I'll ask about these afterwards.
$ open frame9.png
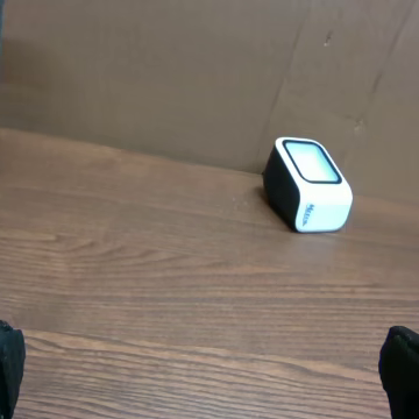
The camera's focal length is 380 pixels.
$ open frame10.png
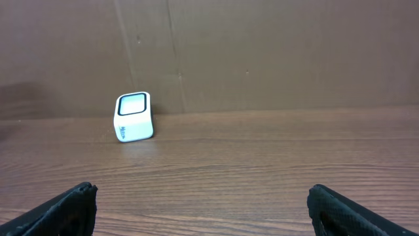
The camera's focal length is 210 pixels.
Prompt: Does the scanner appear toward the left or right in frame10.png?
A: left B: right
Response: A: left

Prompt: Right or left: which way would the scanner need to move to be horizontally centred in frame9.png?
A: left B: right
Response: A: left

